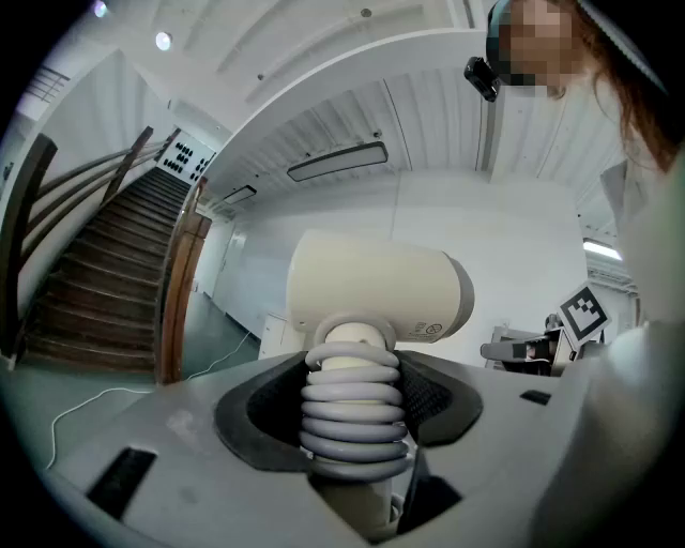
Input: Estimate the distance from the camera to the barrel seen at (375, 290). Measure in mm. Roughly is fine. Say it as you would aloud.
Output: ninety-six millimetres
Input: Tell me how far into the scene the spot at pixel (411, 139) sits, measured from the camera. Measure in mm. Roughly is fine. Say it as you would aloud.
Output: one thousand two hundred thirty-three millimetres
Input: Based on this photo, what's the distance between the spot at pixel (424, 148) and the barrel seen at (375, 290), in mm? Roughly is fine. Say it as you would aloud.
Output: one thousand eight hundred eighty-nine millimetres
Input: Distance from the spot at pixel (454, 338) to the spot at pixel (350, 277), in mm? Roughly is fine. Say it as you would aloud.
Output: one thousand three hundred ninety millimetres
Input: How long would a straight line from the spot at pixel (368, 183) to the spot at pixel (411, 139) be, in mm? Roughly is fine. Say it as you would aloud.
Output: seven hundred forty-one millimetres
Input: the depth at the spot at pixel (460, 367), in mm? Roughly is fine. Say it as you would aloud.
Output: sixty-nine millimetres
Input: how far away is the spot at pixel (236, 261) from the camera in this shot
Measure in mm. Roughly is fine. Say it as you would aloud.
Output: three thousand one hundred twenty-two millimetres
